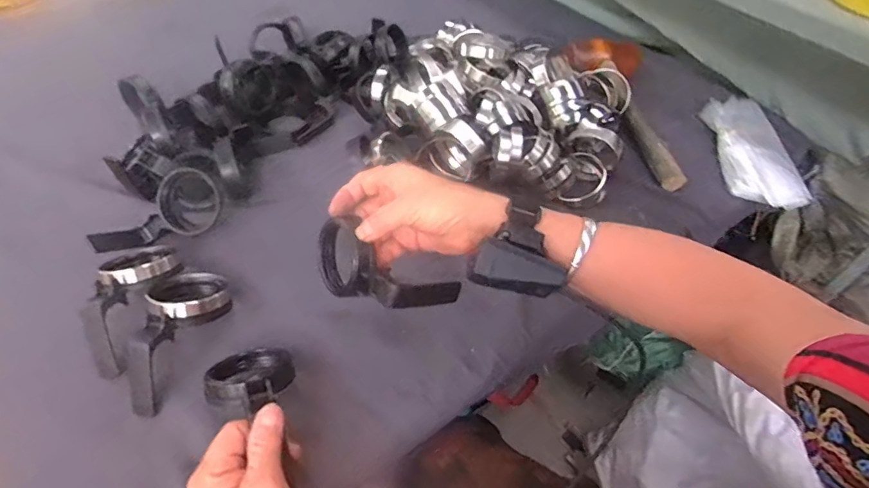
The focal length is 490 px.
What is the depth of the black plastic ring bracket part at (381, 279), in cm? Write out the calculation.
Edge pixels: (321, 227), (454, 301)
Real size ~ 13.0 cm
Apparent size = sqrt((454 - 321)**2 + (301 - 227)**2) = 152 px
Depth = focal length * real size / apparent size = 490 * 13.0 / 152 = 41.9 cm
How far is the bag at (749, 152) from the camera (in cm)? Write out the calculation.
Edge pixels: (730, 96), (791, 209)
Real size ~ 17.3 cm
Apparent size = sqrt((791 - 730)**2 + (209 - 96)**2) = 128 px
Depth = focal length * real size / apparent size = 490 * 17.3 / 128 = 66.2 cm
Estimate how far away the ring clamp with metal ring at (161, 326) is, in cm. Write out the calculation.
Edge pixels: (226, 279), (133, 411)
Real size ~ 14.9 cm
Apparent size = sqrt((226 - 133)**2 + (411 - 279)**2) = 161 px
Depth = focal length * real size / apparent size = 490 * 14.9 / 161 = 45.3 cm
